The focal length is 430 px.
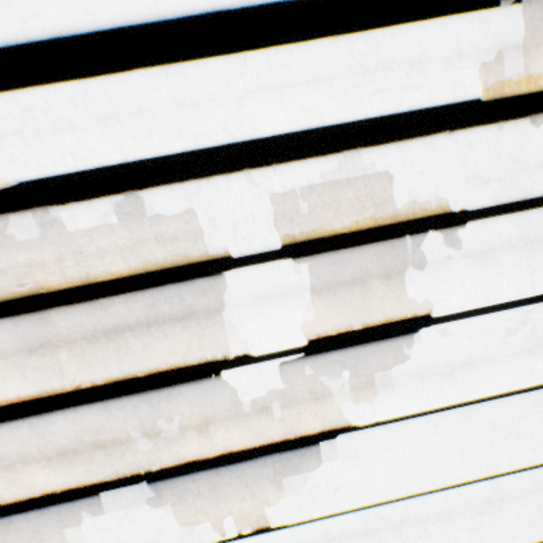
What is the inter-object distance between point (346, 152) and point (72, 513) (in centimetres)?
106

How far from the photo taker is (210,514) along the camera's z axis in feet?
3.36

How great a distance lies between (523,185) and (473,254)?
19cm

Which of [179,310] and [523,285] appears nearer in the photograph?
[179,310]

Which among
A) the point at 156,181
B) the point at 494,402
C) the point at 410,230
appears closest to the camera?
the point at 156,181

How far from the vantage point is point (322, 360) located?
3.28 ft

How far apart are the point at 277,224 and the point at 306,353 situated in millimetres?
308

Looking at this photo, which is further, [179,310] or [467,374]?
[467,374]

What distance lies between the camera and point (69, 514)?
3.25 feet

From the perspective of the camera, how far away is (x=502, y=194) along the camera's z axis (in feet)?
3.24

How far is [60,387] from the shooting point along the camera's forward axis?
95 cm

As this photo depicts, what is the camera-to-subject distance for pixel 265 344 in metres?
0.98

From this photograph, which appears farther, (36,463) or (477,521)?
(477,521)

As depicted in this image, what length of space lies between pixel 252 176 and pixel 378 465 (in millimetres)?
775

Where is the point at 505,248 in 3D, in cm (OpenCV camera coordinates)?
(55, -5, 101)

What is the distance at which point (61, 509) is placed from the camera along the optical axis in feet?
3.24

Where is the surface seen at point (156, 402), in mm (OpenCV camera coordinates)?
(-269, 309, 977)

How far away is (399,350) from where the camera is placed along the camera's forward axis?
1014 millimetres

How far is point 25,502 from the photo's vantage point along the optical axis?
98 cm

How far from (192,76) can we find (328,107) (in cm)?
29

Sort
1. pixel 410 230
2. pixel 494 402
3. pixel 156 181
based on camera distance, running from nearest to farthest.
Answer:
pixel 156 181 → pixel 410 230 → pixel 494 402

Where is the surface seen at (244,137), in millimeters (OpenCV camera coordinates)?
(-57, -277, 923)

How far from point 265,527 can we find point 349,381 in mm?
442
